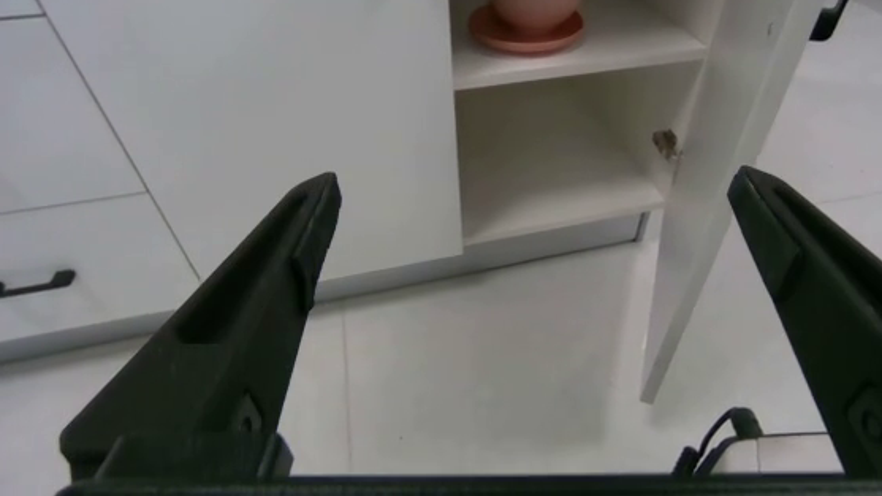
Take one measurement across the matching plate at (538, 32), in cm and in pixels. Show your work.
Real size ~ 16.0 cm
Edge pixels: (468, 28), (582, 36)
Apparent size = sqrt((582 - 468)**2 + (36 - 28)**2) = 114 px
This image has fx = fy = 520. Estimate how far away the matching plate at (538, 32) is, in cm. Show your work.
Depth = focal length * real size / apparent size = 520 * 16.0 / 114 = 73.0 cm
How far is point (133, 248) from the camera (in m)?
0.673
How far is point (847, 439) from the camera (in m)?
0.087
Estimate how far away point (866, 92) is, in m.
1.454
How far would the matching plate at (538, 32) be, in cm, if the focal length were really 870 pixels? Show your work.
Depth = focal length * real size / apparent size = 870 * 16.0 / 114 = 122.1 cm
